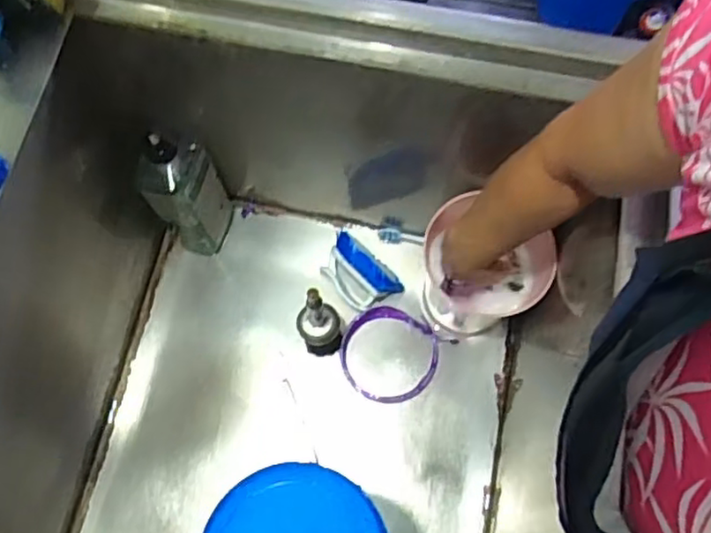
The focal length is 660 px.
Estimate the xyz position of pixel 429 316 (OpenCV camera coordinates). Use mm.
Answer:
(106, 72, 943)

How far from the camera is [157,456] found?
0.87 m

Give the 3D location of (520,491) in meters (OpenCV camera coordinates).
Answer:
(0.213, 0.291, 0.849)

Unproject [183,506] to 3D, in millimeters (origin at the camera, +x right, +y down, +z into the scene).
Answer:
(-223, 311, 852)

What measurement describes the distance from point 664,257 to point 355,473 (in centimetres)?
66.1

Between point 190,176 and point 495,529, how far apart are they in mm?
584

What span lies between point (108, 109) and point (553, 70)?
20.51 inches

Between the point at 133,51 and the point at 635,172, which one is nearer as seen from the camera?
the point at 635,172

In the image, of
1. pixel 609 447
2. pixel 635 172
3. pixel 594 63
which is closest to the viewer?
pixel 609 447

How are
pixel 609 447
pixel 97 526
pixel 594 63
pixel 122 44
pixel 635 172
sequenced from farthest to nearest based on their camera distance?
1. pixel 97 526
2. pixel 122 44
3. pixel 594 63
4. pixel 635 172
5. pixel 609 447

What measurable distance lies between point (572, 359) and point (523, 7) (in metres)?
0.49

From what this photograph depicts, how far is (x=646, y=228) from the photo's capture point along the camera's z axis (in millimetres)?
526

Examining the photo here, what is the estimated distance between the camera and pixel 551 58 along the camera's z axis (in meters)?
0.57

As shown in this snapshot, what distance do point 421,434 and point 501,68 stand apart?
0.51 meters

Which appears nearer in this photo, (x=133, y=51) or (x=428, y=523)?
(x=133, y=51)

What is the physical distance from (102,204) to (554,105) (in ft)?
2.03

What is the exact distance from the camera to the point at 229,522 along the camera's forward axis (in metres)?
0.43

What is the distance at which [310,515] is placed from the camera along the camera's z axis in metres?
0.43

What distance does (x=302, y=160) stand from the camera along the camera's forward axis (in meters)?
1.00

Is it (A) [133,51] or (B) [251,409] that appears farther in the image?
(B) [251,409]

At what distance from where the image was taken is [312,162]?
39.69 inches

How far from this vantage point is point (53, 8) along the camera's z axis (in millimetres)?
607

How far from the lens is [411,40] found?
58.6cm
